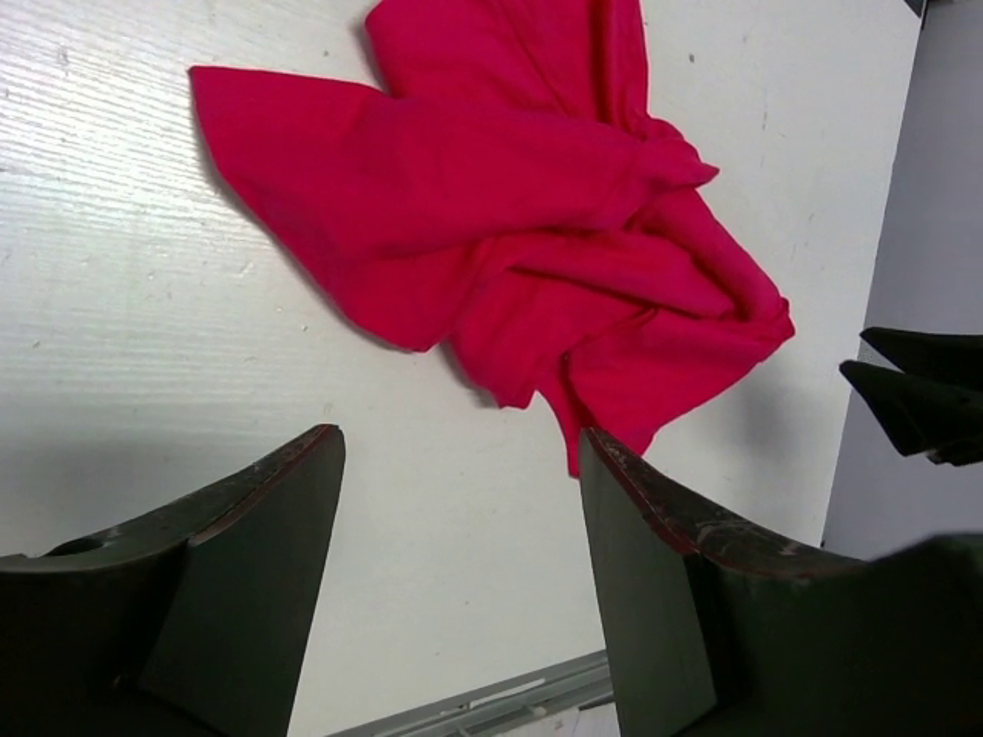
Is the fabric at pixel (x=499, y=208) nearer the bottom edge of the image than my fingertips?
No.

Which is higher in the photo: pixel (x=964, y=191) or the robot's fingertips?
Pixel (x=964, y=191).

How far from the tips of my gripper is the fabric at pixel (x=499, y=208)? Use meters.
~0.188 m.

